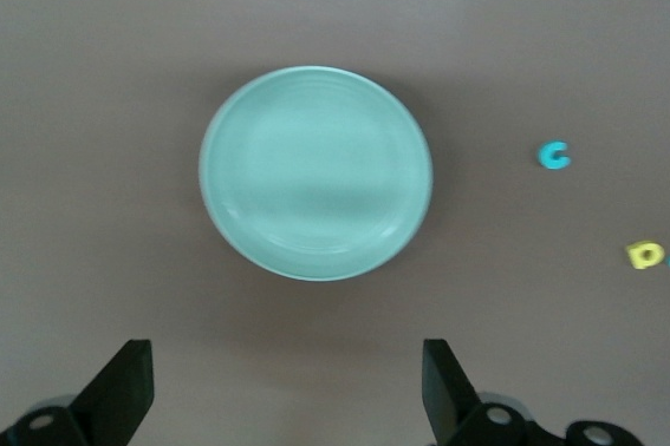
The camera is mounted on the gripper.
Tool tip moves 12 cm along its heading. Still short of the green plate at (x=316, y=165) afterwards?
yes

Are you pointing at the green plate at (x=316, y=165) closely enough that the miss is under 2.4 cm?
no

